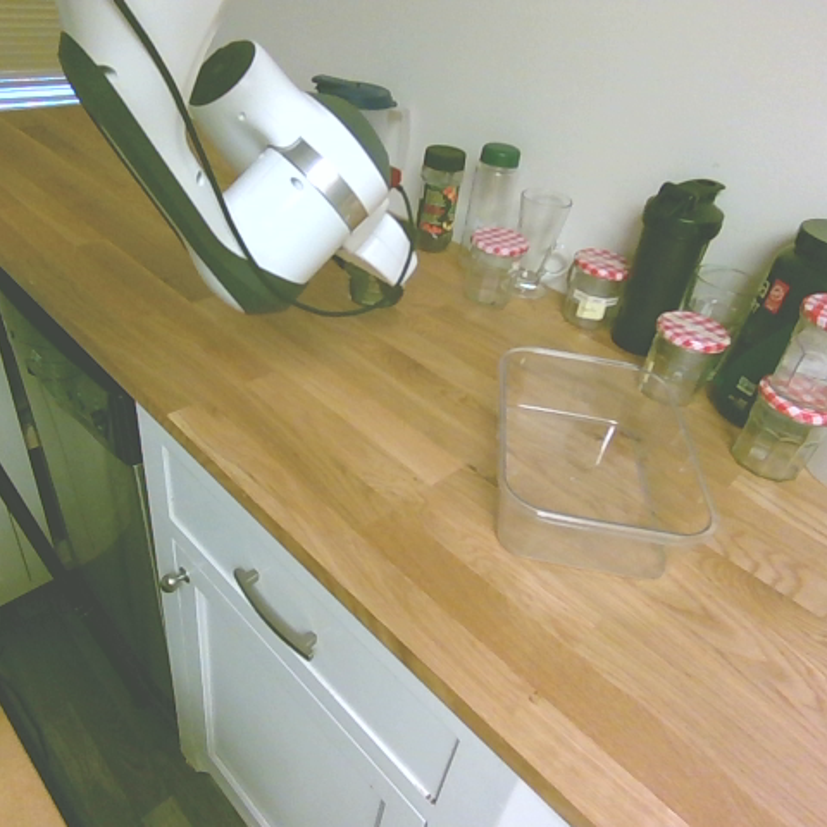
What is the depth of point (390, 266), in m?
0.66
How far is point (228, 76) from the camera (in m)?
0.51
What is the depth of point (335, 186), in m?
0.50
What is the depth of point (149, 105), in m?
0.38
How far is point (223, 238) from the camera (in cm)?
48.0
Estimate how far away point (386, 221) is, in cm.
63.7
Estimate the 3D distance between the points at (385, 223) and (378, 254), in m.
0.03
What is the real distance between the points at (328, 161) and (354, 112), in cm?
4.6
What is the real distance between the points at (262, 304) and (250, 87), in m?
0.16
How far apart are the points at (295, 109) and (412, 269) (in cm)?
21.8
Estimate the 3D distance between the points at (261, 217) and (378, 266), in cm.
17.0
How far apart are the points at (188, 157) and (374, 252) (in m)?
0.25
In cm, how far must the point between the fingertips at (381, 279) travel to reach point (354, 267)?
3.7
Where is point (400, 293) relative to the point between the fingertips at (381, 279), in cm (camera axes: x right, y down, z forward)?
2.2, 2.2, -2.7
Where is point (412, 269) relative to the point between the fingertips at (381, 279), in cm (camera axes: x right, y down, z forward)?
2.7, 1.8, -14.6
